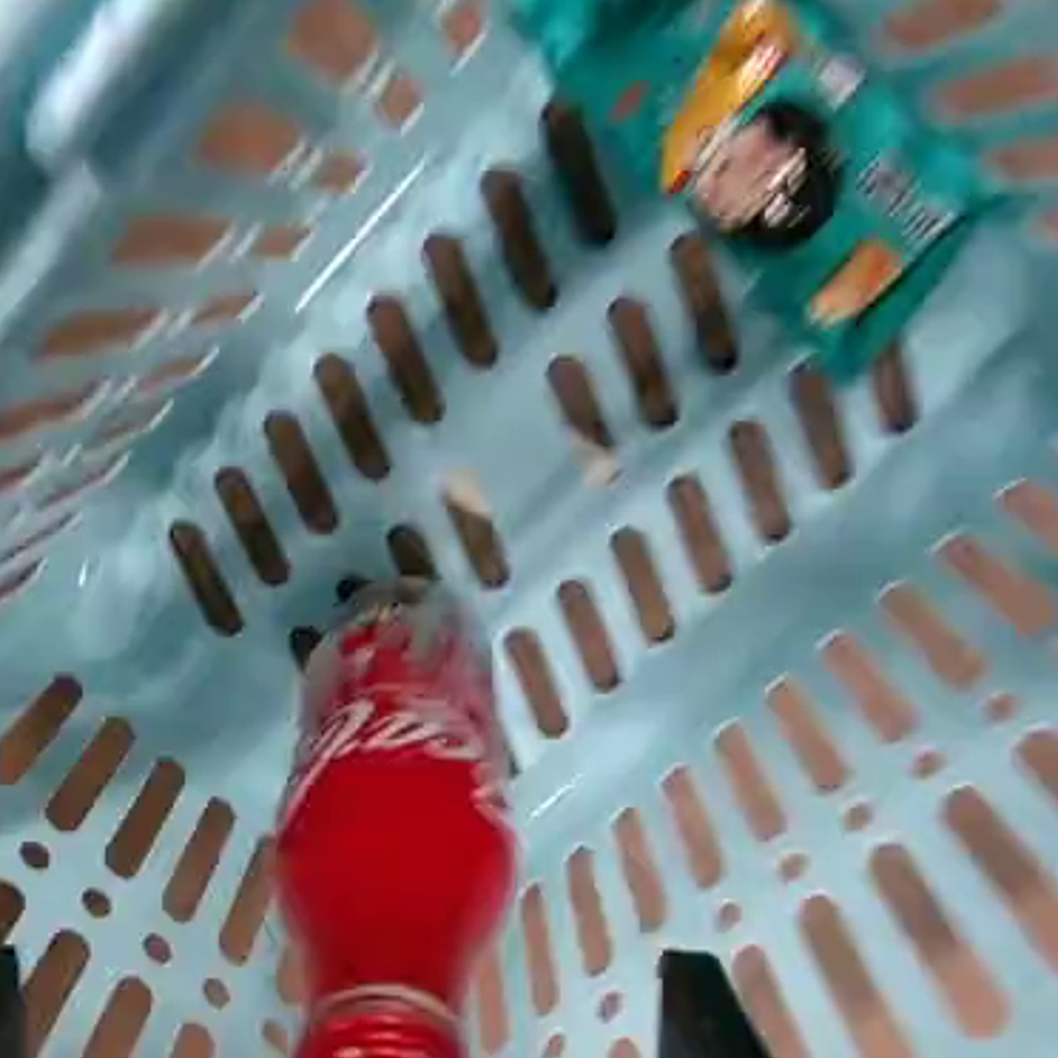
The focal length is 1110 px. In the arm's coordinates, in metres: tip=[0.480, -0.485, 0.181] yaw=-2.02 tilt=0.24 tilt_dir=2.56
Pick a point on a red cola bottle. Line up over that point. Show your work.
Red cola bottle: at (388, 959)
Where the gripper would land: (380, 752)
Gap right in the picture ~ 0.004 m
Gap up in the picture ~ -0.013 m
Picture right, in the arm's axes = (cos(yaw), sin(yaw)) = (cos(-2.02), sin(-2.02)) = (-0.434, -0.901)
Picture up, in the arm's axes = (-sin(yaw), cos(yaw)) = (0.901, -0.434)
Move = gap right * picture right + gap up * picture up = 0.004 * (-0.434, -0.901) + (-0.013) * (0.901, -0.434) = (-0.013, 0.002) m
Goal = tip + move = (0.480, -0.485) + (-0.013, 0.002) = (0.467, -0.483) m
Length of the move = sqrt((-0.013)**2 + 0.002**2) = 0.013 m
Lined up already (within 0.02 m)? 0.013 < 0.02, so yes
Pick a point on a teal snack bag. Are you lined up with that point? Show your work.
Teal snack bag: at (757, 120)
Where the gripper would land: (380, 752)
Gap right in the picture ~ 0.082 m
Gap up in the picture ~ 0.120 m
Picture right, in the arm's axes = (cos(yaw), sin(yaw)) = (cos(-2.02), sin(-2.02)) = (-0.434, -0.901)
Picture up, in the arm's axes = (-sin(yaw), cos(yaw)) = (0.901, -0.434)
Move = gap right * picture right + gap up * picture up = 0.082 * (-0.434, -0.901) + 0.120 * (0.901, -0.434) = (0.073, -0.126) m
Goal = tip + move = (0.480, -0.485) + (0.073, -0.126) = (0.553, -0.611) m
Length of the move = sqrt(0.073**2 + (-0.126)**2) = 0.146 m
Lined up (within 0.02 m)? 0.146 >= 0.02, so no
